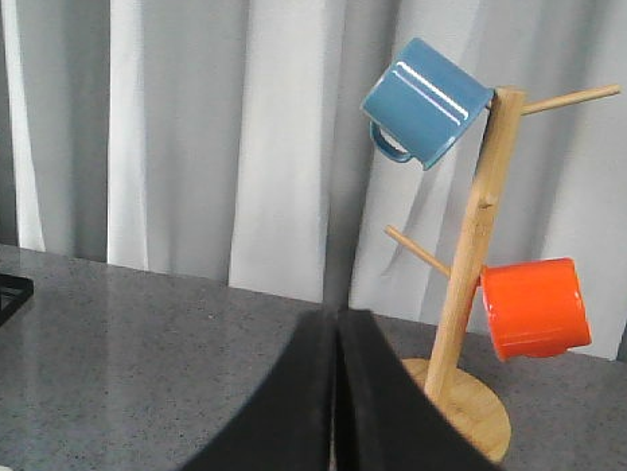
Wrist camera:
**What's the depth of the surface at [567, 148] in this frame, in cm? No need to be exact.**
61 cm

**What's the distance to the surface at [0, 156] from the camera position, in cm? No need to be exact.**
72 cm

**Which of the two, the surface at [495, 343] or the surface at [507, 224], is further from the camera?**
The surface at [507, 224]

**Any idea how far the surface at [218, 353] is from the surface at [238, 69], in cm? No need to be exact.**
28 cm

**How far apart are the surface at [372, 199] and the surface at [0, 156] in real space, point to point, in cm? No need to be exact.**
40 cm

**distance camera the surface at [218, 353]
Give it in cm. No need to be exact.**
62 cm

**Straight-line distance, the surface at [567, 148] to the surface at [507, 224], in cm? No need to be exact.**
10 cm

